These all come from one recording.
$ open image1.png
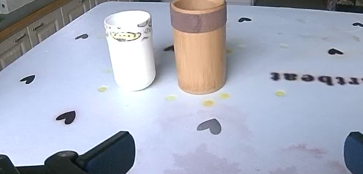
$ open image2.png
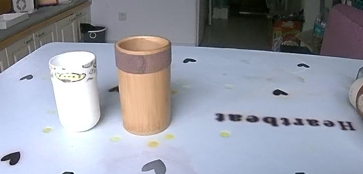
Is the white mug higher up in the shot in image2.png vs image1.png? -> no
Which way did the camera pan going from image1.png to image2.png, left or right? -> right
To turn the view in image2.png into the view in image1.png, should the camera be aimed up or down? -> down
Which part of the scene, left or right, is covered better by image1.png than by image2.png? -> left
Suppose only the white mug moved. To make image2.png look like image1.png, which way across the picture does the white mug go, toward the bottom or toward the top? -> toward the top
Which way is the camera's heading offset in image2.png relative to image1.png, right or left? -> right
